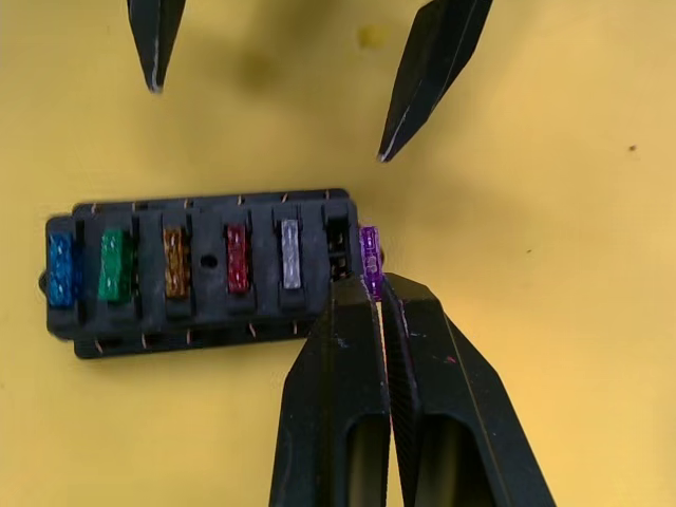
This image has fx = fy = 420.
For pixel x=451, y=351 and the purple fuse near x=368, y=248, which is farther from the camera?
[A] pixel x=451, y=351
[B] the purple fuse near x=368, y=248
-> [B]
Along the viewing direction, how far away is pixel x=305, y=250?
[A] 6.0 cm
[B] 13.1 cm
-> [B]
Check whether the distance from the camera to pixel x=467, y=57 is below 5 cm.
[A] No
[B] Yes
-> [A]
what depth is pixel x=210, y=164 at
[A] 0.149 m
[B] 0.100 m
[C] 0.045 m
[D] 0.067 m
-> [A]
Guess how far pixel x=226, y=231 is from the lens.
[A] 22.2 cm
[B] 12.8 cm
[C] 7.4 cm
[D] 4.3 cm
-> [B]
